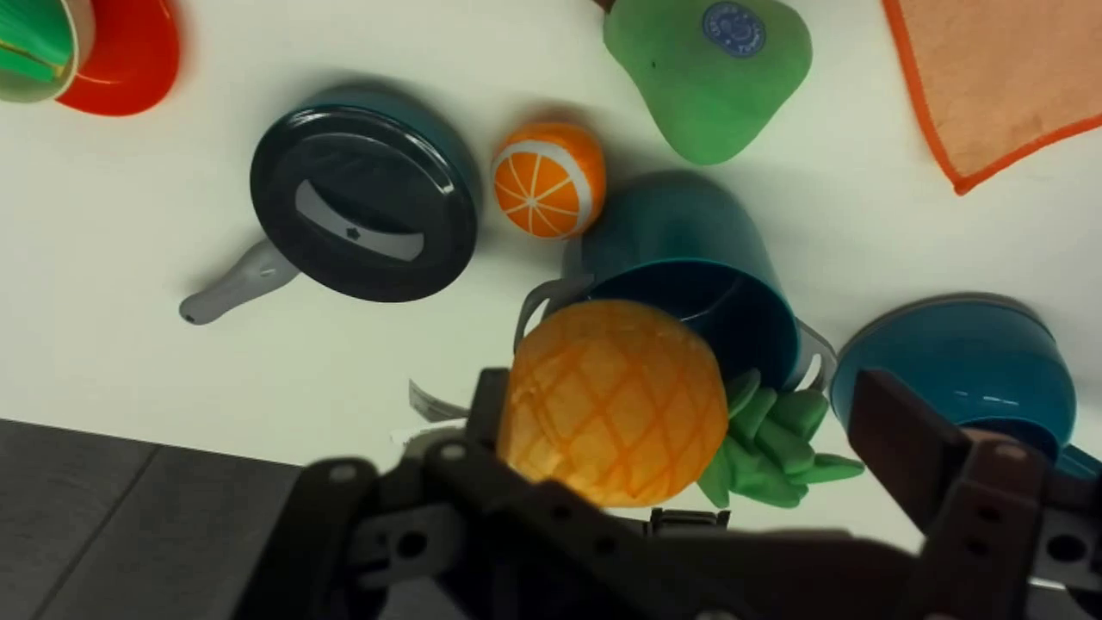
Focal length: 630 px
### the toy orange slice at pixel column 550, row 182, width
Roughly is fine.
The toy orange slice at pixel column 550, row 182 measures 53 mm across.

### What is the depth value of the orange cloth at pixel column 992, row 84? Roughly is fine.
Along the camera's viewing axis, the orange cloth at pixel column 992, row 84 is 281 mm out.

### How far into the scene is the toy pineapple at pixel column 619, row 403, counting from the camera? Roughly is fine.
The camera sees the toy pineapple at pixel column 619, row 403 at a depth of 229 mm.

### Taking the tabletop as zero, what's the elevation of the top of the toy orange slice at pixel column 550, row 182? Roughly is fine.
The top of the toy orange slice at pixel column 550, row 182 is 41 mm above the tabletop.

